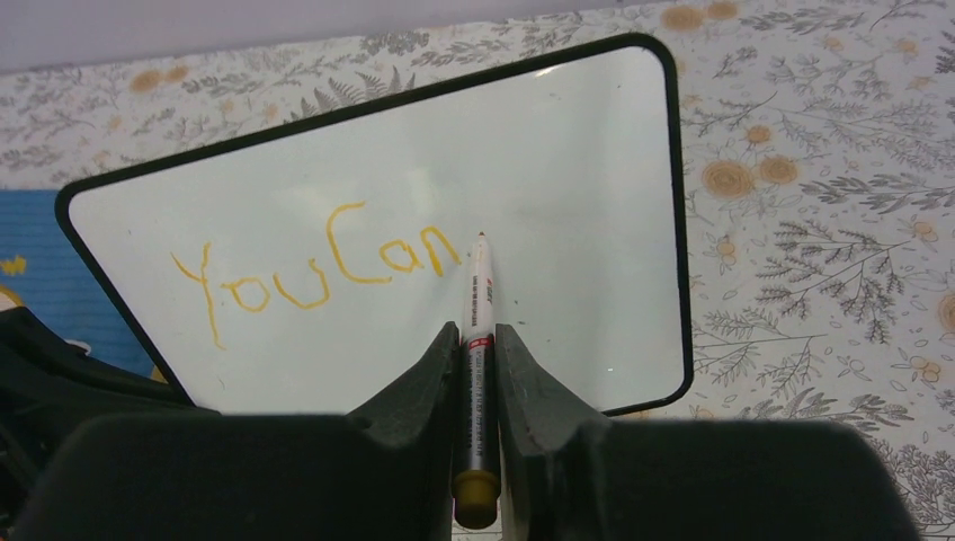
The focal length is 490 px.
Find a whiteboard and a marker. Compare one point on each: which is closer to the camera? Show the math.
Whiteboard: pixel (273, 245), depth ≈ 24.5 cm
Marker: pixel (475, 461), depth ≈ 9.4 cm
Compare the depths: 9.4 < 24.5
Closer: marker
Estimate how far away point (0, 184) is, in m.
0.531
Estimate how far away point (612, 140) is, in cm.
22.4
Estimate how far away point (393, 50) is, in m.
0.533
